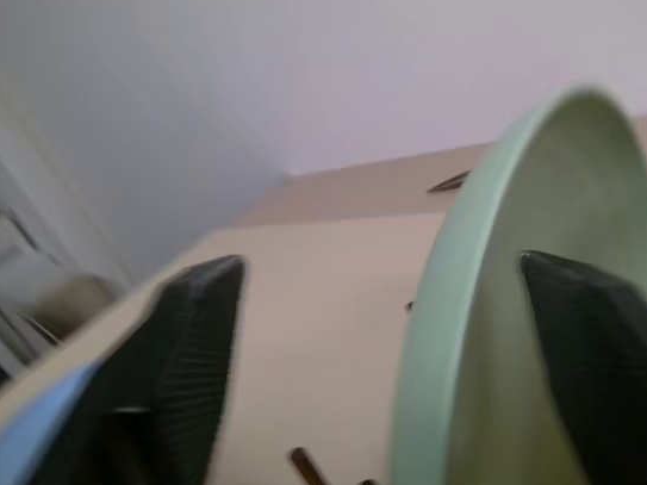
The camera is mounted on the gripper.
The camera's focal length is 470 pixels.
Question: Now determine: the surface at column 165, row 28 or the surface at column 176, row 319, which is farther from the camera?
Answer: Between the surface at column 165, row 28 and the surface at column 176, row 319, the one lying at greater depth is the surface at column 165, row 28.

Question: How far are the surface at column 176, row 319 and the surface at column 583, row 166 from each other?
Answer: As the crow flies, the surface at column 176, row 319 to the surface at column 583, row 166 is 14.6 cm.

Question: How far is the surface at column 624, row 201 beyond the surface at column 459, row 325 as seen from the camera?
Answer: Seen from the camera, the surface at column 624, row 201 lies further off than the surface at column 459, row 325 by about 9.0 cm.

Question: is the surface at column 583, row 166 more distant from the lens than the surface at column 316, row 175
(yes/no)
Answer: no

